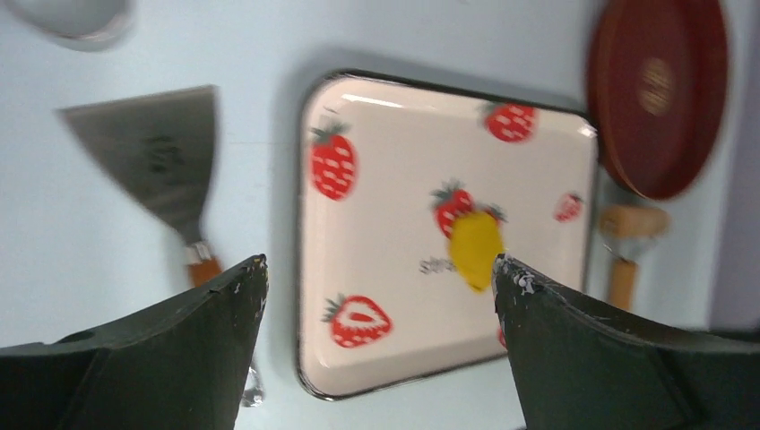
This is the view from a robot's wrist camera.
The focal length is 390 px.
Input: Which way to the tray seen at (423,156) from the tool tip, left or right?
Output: right
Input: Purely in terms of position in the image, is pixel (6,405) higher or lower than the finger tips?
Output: lower
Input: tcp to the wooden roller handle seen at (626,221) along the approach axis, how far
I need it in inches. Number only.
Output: 8.0
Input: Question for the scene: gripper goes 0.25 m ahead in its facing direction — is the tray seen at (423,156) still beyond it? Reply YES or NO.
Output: NO
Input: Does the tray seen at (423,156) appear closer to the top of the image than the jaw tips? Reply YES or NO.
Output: YES
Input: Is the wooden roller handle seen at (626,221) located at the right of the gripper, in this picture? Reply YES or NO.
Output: YES
